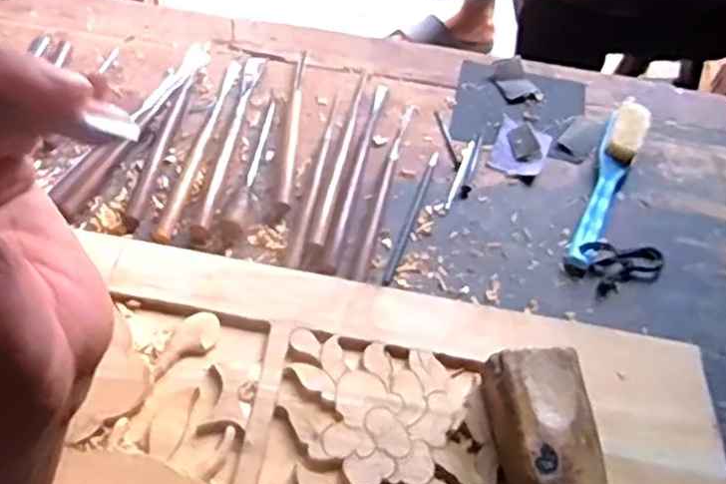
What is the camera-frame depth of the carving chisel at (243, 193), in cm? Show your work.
Edges: (276, 101), (223, 247)
Physical size across the line of sight ≈ 15.7 cm
Size in the image = √((276 - 223)² + (247 - 101)²) = 155 px
Focal length ≈ 740 px
Distance = focal length × physical size / size in the image = 740 × 15.7 / 155 = 75.0 cm
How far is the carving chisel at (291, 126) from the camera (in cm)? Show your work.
Edges: (300, 53), (279, 220)
Physical size across the line of sight ≈ 17.9 cm
Size in the image = √((300 - 279)² + (220 - 53)²) = 168 px
Distance = focal length × physical size / size in the image = 740 × 17.9 / 168 = 78.8 cm
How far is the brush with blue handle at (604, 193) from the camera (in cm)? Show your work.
Edges: (637, 102), (570, 272)
Physical size across the line of sight ≈ 18.7 cm
Size in the image = √((637 - 570)² + (272 - 102)²) = 183 px
Distance = focal length × physical size / size in the image = 740 × 18.7 / 183 = 75.6 cm
